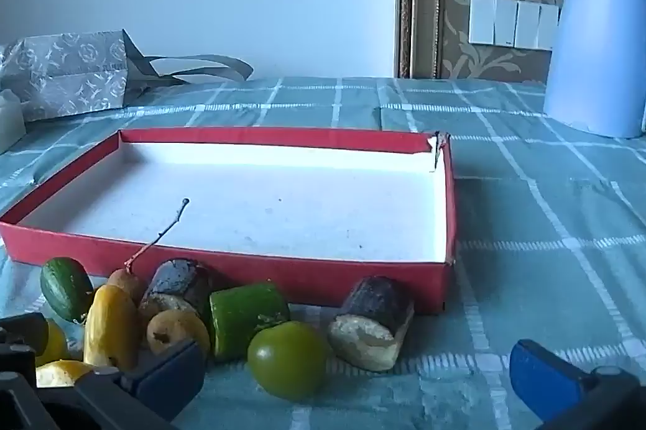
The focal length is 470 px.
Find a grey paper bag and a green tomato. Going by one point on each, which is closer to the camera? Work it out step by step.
Grey paper bag: at (60, 74), depth ≈ 55.6 cm
Green tomato: at (288, 355), depth ≈ 19.1 cm
Comparison: 19.1 < 55.6
Closer to the camera: green tomato
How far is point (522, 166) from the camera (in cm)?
42.9
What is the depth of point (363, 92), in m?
0.647
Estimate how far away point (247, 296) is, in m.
0.217
